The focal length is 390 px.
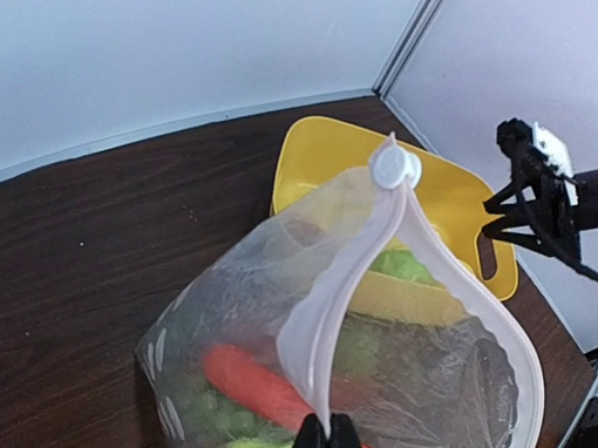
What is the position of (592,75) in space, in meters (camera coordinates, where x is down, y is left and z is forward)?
(-0.235, -0.455, 0.466)

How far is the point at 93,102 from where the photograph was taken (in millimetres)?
461

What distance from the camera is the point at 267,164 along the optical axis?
1.868ft

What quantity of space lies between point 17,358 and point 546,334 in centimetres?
74.0

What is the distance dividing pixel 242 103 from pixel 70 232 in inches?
13.72

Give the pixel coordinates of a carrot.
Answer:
[256, 385]

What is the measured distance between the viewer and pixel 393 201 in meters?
0.129

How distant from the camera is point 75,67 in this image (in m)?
0.404

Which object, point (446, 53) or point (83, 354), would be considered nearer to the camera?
point (83, 354)

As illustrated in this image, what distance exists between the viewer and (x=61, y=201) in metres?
0.432

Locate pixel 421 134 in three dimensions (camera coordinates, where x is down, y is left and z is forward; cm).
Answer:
(-18.4, -24.9, 76.3)

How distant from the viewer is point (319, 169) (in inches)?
21.16

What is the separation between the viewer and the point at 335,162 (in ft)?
1.739

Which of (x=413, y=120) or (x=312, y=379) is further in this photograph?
(x=413, y=120)

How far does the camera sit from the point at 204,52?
506 millimetres

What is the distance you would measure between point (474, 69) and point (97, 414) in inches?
29.91

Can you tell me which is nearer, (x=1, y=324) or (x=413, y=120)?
(x=1, y=324)

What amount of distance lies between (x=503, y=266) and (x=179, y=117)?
51.0 cm
